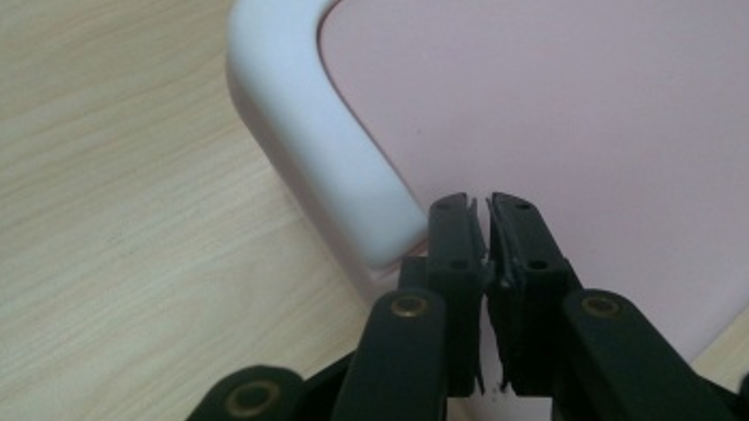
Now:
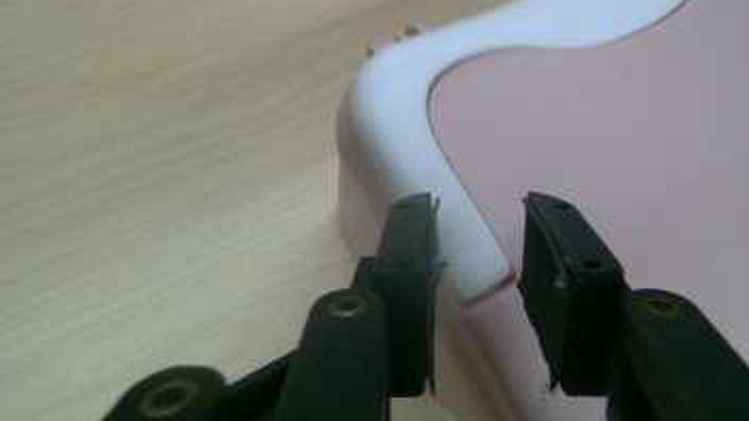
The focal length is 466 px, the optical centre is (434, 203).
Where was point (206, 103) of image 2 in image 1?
[112, 63]
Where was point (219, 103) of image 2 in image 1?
[127, 62]
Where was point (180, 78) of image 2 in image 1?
[77, 34]
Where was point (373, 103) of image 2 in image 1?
[249, 46]
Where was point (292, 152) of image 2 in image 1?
[218, 113]
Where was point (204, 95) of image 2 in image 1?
[108, 53]
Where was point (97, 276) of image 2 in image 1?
[6, 268]
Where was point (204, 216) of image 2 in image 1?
[124, 192]
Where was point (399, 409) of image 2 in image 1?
hidden
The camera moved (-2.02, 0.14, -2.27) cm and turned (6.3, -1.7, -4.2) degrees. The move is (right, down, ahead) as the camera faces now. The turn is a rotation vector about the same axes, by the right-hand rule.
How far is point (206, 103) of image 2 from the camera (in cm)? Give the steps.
Match in image 1: (112, 63)
Lens distortion: small
With the camera's turn undone = (112, 63) rotated by (-6.3, 1.7, 4.2) degrees = (149, 98)
Shift in x = 149 - 206 = -57 px
Pixels from centre = 149 - 434 = -285 px
Depth = (focal length * move right - pixels from centre * move ahead) / shift = (466 * (-2.02) - (-285) * (-2.27)) / (-57) = (-941.32 - 646.95) / (-57) = -1588.27 / (-57) = 27.9 cm
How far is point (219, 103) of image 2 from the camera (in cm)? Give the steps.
Match in image 1: (127, 62)
Lens distortion: small
With the camera's turn undone = (127, 62) rotated by (-6.3, 1.7, 4.2) degrees = (164, 98)
Shift in x = 164 - 219 = -55 px
Pixels from centre = 164 - 434 = -270 px
Depth = (focal length * move right - pixels from centre * move ahead) / shift = (466 * (-2.02) - (-270) * (-2.27)) / (-55) = (-941.32 - 612.9) / (-55) = -1554.22 / (-55) = 28.3 cm
